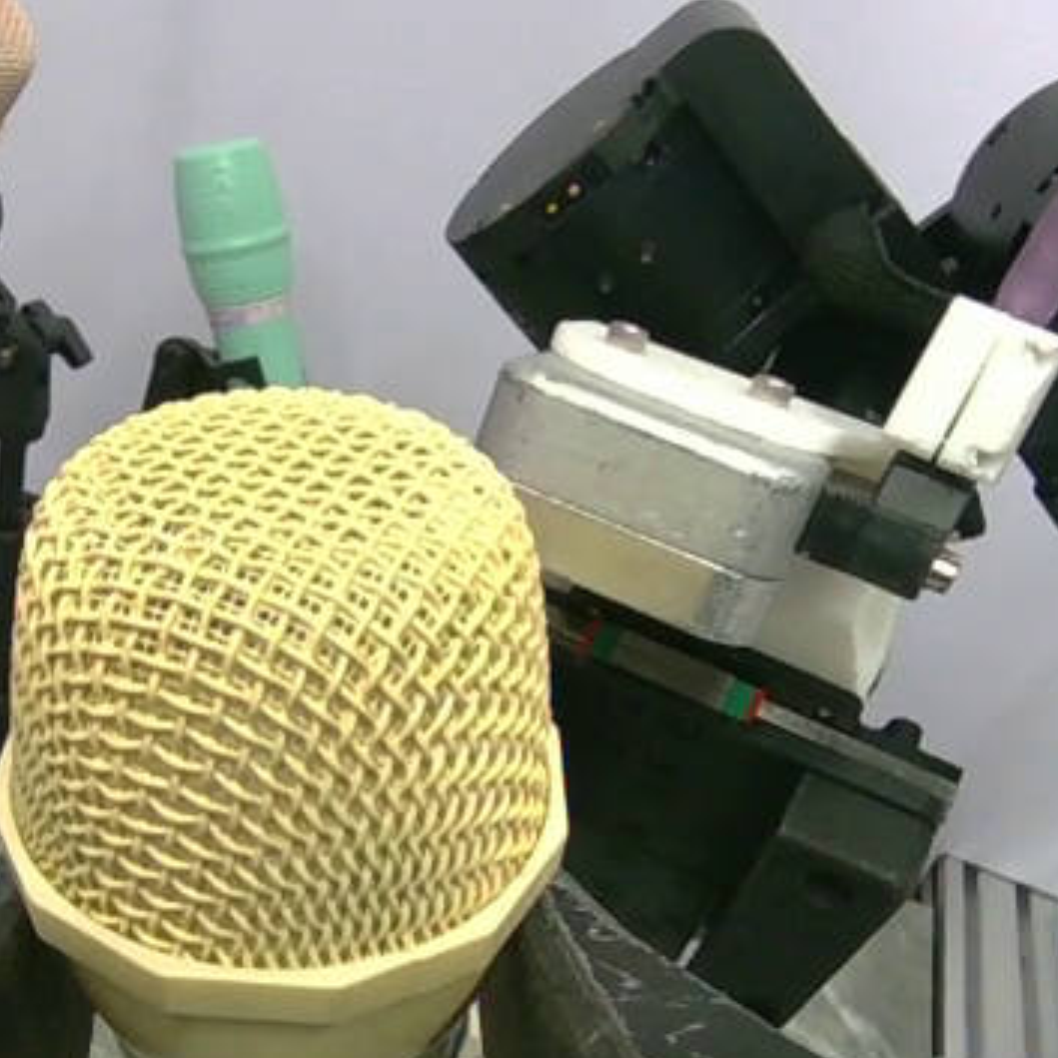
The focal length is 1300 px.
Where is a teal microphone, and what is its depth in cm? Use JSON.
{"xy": [235, 229], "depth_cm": 51.4}
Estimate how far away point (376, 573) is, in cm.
9.0
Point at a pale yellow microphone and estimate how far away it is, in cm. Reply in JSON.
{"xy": [277, 780], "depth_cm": 9.0}
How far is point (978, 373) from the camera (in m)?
0.151
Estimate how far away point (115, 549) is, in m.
0.091
